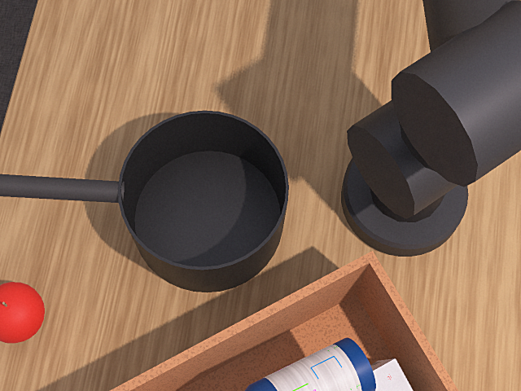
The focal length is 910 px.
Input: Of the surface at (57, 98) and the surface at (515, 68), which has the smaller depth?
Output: The surface at (515, 68)
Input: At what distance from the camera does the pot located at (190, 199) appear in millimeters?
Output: 996 mm
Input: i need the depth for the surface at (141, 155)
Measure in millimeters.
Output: 943 mm
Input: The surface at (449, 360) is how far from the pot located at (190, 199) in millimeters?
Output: 324 mm
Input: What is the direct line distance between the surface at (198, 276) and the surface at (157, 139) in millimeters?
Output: 154 mm
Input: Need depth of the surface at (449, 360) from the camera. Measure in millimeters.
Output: 939 mm
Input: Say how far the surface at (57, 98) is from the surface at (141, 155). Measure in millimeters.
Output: 164 mm
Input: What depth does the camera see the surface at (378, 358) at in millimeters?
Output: 936 mm
